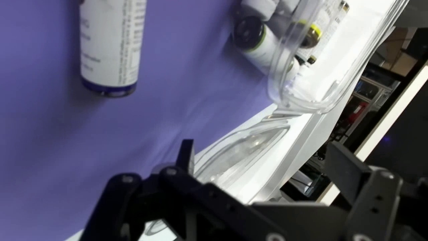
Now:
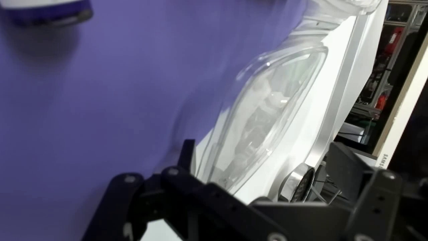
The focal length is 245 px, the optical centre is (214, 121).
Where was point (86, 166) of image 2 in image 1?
[80, 175]
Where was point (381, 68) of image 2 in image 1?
[341, 131]
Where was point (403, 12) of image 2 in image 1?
[371, 90]
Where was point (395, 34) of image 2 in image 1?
[360, 106]
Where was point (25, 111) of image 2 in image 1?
[59, 131]
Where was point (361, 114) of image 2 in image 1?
[314, 168]
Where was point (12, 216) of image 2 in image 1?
[15, 202]
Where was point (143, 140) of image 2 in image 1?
[128, 163]
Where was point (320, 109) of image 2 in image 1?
[275, 162]
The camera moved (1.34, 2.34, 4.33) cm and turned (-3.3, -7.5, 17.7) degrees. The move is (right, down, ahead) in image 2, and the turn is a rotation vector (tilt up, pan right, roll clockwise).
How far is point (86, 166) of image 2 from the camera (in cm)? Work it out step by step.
Match in image 1: (80, 175)
Lens distortion: small
Corrected for the turn = (80, 175) rotated by (3.3, 7.5, -17.7) degrees = (139, 189)
Parallax in x = 139 − 86 = 53 px
Pixels from centre = 139 − 214 = -75 px
Depth = (focal length × move right − pixels from centre × move ahead) / parallax = (245 × 1.34 − (-75) × 4.33) / 53 = (328.3 − (-324.75)) / 53 = 653.05 / 53 = 12.3 cm
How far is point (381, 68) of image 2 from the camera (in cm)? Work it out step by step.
Match in image 1: (341, 131)
Lens distortion: small
Corrected for the turn = (341, 131) rotated by (3.3, 7.5, -17.7) degrees = (379, 70)
Parallax in x = 379 − 381 = -2 px, too small to triangulate
Depth ≈ 306.3 cm
